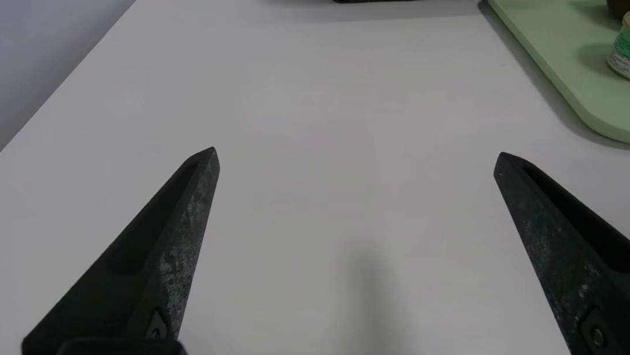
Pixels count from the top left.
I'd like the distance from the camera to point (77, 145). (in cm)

28

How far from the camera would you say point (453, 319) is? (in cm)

17

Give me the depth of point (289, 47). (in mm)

369

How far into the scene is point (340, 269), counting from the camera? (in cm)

20

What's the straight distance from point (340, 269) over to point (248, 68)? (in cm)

23

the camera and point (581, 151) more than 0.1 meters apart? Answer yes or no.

yes

